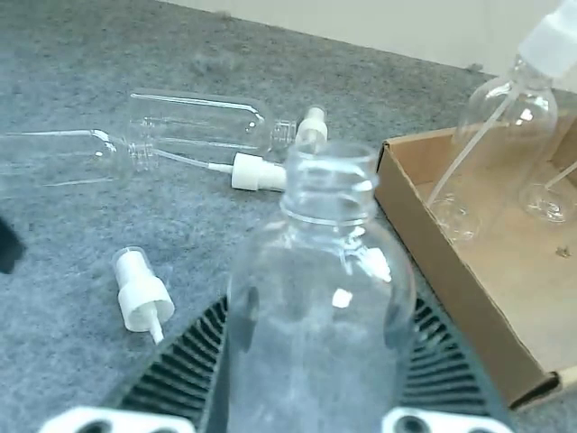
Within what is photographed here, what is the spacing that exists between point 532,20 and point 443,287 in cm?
28.6

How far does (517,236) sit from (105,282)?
24.5cm

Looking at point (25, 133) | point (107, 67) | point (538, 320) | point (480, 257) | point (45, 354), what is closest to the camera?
point (45, 354)

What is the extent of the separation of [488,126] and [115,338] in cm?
20.9

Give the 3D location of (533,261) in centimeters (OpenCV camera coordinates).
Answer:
(14.0, 2.6, 24.5)

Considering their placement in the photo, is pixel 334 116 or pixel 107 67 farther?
pixel 107 67

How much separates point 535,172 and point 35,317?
33.0 centimetres

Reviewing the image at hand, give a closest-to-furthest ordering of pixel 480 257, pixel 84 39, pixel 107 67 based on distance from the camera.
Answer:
pixel 480 257 < pixel 107 67 < pixel 84 39

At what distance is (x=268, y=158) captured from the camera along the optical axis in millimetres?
296

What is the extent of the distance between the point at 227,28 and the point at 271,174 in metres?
0.252

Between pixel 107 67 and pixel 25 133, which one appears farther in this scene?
pixel 107 67

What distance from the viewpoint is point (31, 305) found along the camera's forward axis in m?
0.206

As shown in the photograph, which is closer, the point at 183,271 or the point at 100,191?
the point at 183,271

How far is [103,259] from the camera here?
0.228 metres

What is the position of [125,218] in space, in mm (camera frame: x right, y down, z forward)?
(-106, 1, 249)

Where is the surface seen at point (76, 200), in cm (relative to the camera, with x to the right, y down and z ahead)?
(-14.0, -1.0, 25.6)

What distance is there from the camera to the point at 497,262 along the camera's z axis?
242 millimetres

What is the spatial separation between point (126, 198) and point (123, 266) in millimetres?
67

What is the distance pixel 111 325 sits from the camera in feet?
0.661

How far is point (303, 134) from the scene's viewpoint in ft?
0.955

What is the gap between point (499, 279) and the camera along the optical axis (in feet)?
0.768

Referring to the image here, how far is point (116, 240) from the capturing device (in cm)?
23.7

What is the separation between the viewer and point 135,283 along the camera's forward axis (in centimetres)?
19.7
